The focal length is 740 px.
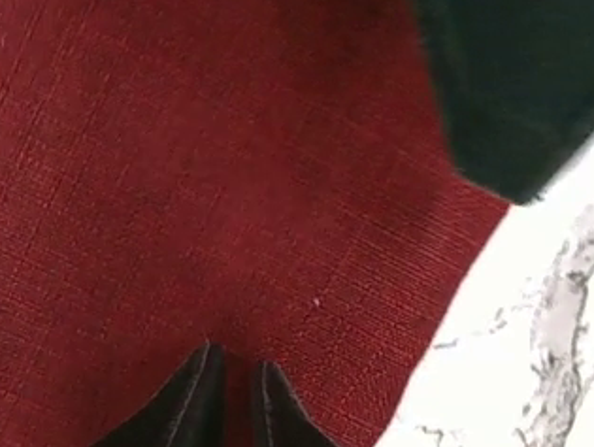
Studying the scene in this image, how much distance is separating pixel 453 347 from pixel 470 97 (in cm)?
9.3

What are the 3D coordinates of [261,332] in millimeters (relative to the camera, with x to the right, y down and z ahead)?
(-8, 23, 153)

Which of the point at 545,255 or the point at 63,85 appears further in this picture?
the point at 545,255

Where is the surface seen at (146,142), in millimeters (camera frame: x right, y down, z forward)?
(-29, -15, 141)

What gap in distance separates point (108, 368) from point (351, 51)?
0.080m

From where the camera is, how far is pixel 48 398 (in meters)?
0.142

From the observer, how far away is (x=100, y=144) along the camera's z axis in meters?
0.139

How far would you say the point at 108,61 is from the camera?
5.40 inches

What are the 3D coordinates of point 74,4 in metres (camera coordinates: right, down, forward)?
(-0.040, -0.039, 0.134)

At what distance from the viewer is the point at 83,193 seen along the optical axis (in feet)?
0.456

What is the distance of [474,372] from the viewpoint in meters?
0.174

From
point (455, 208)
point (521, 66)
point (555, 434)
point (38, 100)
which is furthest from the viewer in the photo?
point (555, 434)

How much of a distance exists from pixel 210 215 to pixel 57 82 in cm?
3.8

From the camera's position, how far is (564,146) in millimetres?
94

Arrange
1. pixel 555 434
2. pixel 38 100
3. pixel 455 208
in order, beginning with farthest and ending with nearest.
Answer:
1. pixel 555 434
2. pixel 455 208
3. pixel 38 100

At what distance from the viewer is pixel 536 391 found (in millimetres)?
179

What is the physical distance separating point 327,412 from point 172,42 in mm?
83

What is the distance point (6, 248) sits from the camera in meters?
0.136

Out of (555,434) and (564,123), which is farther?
(555,434)

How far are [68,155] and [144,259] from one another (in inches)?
0.95

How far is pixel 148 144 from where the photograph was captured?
0.462 feet

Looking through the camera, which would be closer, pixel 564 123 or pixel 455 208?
pixel 564 123
